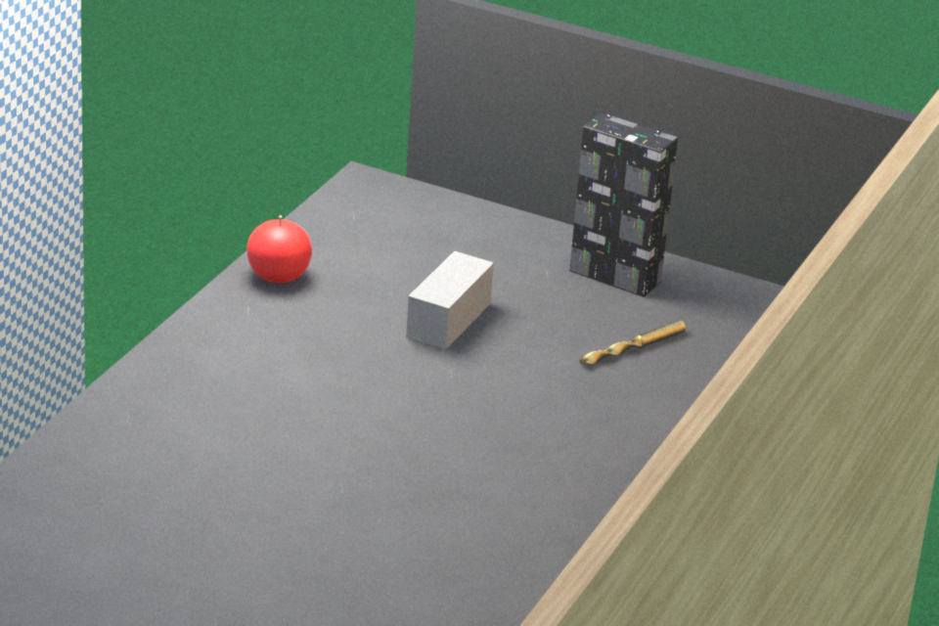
Q: Of the surface at (222, 256) and the block at (449, 299), is the latter farther from the camera?
1) Yes 2) No
A: 2) No
Q: Quick one: depth of the box at (622, 203)?
1) 8.8 ft 2) 5.7 ft
A: 1) 8.8 ft
Q: Give the depth of the surface at (641, 278) relative to the camera.
1) 16.6 ft 2) 4.8 ft 3) 8.9 ft 4) 30.8 ft
A: 3) 8.9 ft
Q: How far away from the viewer does the surface at (603, 162) sit?
1) 8.8 ft 2) 44.2 ft 3) 25.8 ft 4) 15.1 ft
A: 1) 8.8 ft
Q: Please report the distance between the lens and the surface at (636, 345).
1) 8.6 ft 2) 17.7 ft
A: 1) 8.6 ft
